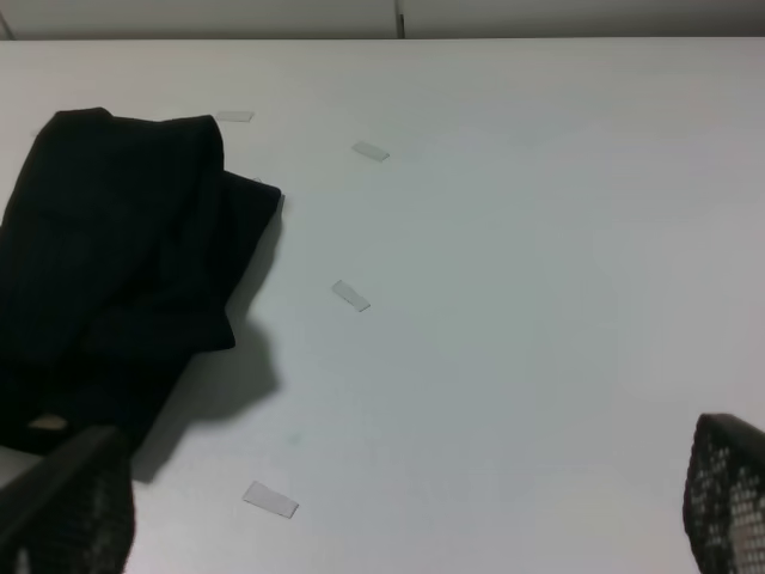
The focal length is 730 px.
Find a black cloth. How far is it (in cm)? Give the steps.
Location: (128, 232)
Endpoints: (140, 121), (140, 441)
Size in the image = 441 − 121 = 320 px
Physical size ≈ 20.2 cm
Distance = focal length × physical size ÷ size in the image = 730 × 20.2 ÷ 320 = 46.1 cm
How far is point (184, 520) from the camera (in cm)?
39.8
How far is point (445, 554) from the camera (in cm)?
37.6
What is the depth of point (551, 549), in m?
0.374
